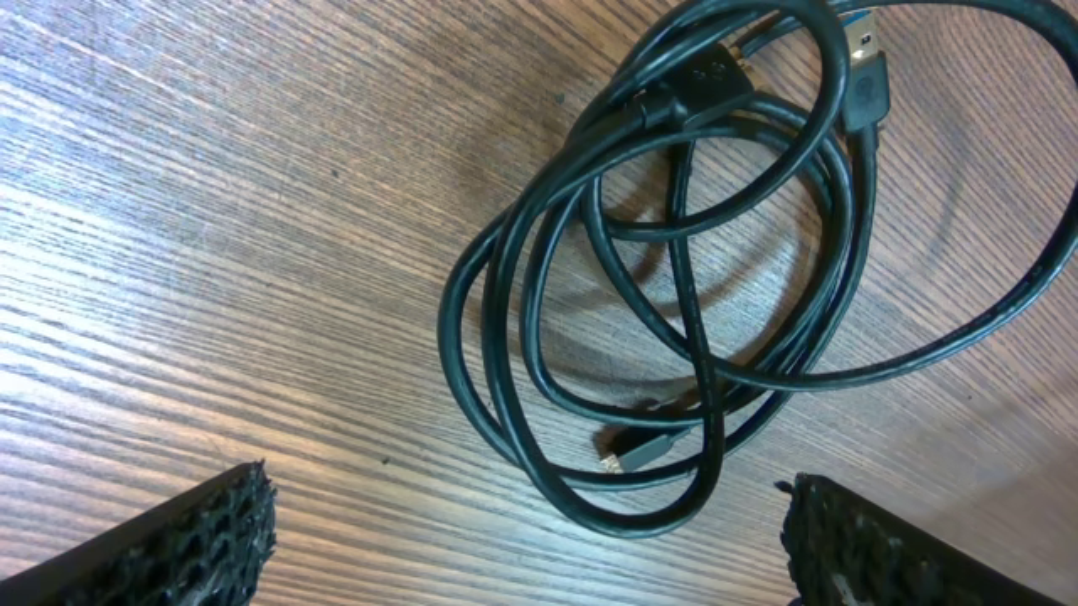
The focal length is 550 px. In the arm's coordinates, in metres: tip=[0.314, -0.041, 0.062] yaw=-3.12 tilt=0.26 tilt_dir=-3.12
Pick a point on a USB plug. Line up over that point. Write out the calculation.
USB plug: pixel (863, 85)
Where the gripper would land: (496, 385)
Error right in the image ≈ 0.112 m
Error up in the image ≈ 0.062 m
Image right, in the arm's axes = (cos(yaw), sin(yaw)) = (cos(-3.12), sin(-3.12)) = (-1.000, -0.022)
Image up, in the arm's axes = (-sin(yaw), cos(yaw)) = (0.022, -1.000)
Move = error right × image right + error up × image up = 0.112 × (-1.000, -0.022) + 0.062 × (0.022, -1.000) = (-0.111, -0.064) m
New position = tip + move = (0.314, -0.041) + (-0.111, -0.064) = (0.203, -0.105) m
Length of the move = √((-0.111)² + (-0.064)²) = 0.128 m
Lined up before moving (within 0.02 m)? 0.128 ≥ 0.02, so no
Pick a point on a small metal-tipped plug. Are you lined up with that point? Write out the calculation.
Small metal-tipped plug: pixel (644, 451)
Where the gripper would land: (496, 385)
Error right in the image ≈ 0.060 m
Error up in the image ≈ -0.063 m
Image right, in the arm's axes = (cos(yaw), sin(yaw)) = (cos(-3.12), sin(-3.12)) = (-1.000, -0.022)
Image up, in the arm's axes = (-sin(yaw), cos(yaw)) = (0.022, -1.000)
Move = error right × image right + error up × image up = 0.060 × (-1.000, -0.022) + (-0.063) × (0.022, -1.000) = (-0.061, 0.062) m
New position = tip + move = (0.314, -0.041) + (-0.061, 0.062) = (0.253, 0.021) m
Length of the move = √((-0.061)² + 0.062²) = 0.087 m
Lined up (within 0.02 m)? 0.087 ≥ 0.02, so no
